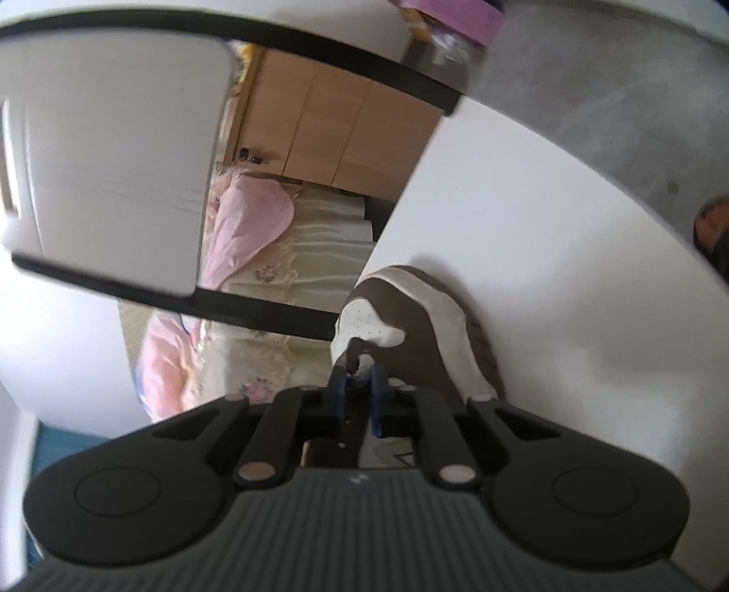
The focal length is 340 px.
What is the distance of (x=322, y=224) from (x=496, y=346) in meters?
0.830

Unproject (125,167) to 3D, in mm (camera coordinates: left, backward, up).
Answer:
(224, -256, 122)

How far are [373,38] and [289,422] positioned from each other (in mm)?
1353

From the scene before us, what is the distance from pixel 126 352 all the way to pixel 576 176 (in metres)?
2.141

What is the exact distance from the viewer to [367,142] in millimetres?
880

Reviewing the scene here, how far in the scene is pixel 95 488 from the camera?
3.9 centimetres

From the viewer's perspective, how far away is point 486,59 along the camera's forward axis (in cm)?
76.1

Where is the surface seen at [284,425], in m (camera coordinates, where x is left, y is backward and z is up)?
(0.017, -0.074, -0.031)

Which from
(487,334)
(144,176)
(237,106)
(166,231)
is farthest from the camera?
(237,106)

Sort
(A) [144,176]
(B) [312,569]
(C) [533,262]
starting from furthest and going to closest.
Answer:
1. (A) [144,176]
2. (C) [533,262]
3. (B) [312,569]

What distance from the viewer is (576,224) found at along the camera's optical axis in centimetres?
14.3

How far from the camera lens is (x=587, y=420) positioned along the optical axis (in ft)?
0.406

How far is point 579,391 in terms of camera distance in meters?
0.132

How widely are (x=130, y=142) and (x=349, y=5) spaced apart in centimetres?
113.6

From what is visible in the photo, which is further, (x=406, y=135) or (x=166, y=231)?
(x=406, y=135)

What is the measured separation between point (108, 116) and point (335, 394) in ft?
1.028

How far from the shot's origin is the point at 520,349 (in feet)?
0.563

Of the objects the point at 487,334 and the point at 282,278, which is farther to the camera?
the point at 282,278

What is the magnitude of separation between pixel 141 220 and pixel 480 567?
1.244 ft

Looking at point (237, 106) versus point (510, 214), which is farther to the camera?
point (237, 106)

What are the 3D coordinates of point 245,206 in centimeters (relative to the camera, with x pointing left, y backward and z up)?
(32.7, -93.8, 25.7)

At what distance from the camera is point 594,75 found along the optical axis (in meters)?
0.457

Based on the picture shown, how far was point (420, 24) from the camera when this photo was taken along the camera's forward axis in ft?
2.335
